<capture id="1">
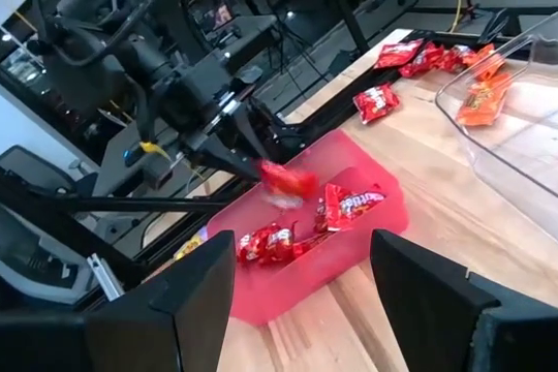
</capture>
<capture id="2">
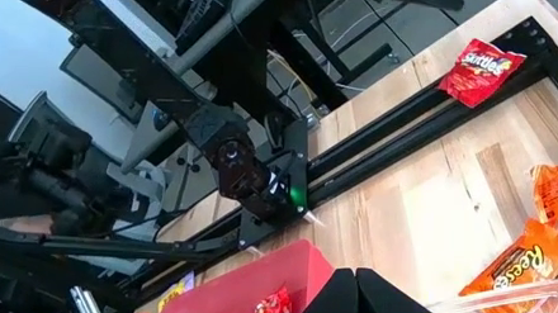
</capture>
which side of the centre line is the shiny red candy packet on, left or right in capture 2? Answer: right
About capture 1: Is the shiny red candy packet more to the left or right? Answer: right
